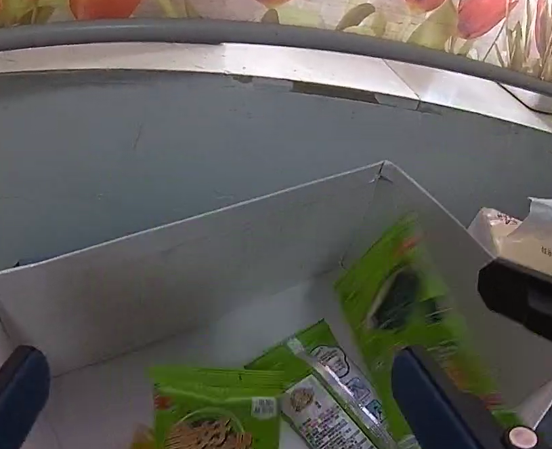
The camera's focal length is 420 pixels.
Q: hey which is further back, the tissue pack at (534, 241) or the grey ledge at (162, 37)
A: the tissue pack
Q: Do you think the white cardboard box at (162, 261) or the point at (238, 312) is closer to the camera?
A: the white cardboard box at (162, 261)
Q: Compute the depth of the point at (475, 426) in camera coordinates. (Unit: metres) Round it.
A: 0.07 m
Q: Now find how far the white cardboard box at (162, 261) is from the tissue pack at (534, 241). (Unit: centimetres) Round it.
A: 32 cm
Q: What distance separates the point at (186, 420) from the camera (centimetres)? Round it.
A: 23 cm
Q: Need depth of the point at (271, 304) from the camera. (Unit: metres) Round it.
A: 0.33 m
